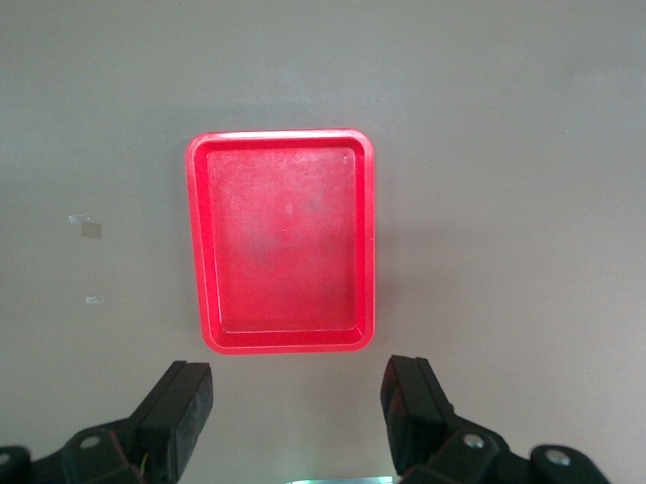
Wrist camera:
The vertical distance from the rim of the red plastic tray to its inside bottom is 1.1 inches.
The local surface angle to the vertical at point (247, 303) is 90 degrees.
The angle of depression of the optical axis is 78 degrees.
